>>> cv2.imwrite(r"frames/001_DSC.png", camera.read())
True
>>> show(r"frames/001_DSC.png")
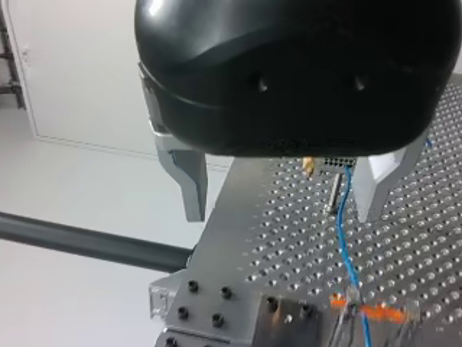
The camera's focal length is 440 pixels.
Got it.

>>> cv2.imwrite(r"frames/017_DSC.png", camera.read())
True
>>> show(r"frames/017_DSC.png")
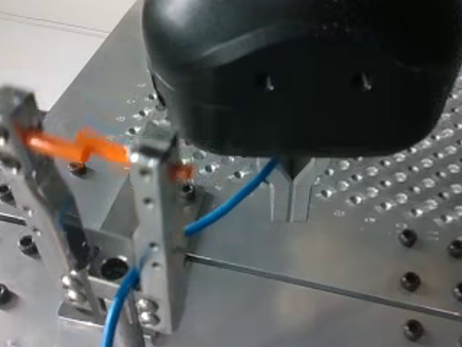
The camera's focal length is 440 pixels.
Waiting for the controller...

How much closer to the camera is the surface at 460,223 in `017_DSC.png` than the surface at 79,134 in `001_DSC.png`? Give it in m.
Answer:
1.51 m
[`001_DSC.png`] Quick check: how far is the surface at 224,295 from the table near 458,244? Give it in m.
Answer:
0.26 m
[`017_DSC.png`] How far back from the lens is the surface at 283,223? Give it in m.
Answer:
0.27 m
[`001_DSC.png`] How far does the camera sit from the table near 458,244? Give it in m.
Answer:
0.46 m
